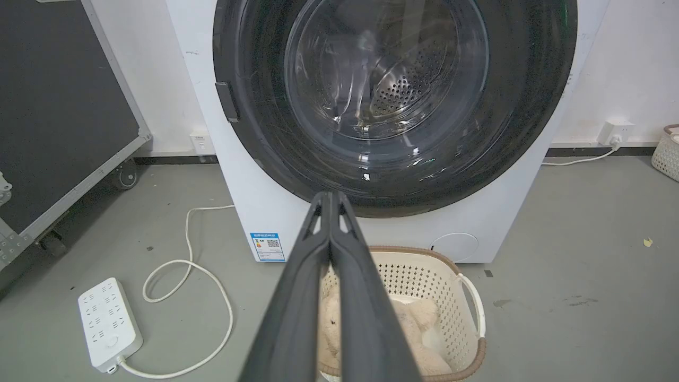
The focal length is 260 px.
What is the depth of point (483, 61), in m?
0.38
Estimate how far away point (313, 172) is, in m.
0.47
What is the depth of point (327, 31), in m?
0.39
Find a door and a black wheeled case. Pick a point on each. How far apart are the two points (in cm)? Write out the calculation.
Door: pixel (254, 132), depth ≈ 42.5 cm
Black wheeled case: pixel (58, 106), depth ≈ 72.5 cm
Gap in the image plane ≈ 70.9 cm
Depth gap = 72.5 - 42.5 = 30.0 cm
Distance = √(gap in the image plane² + depth gap²) = √(70.9² + 30.0²) = 77.0 cm
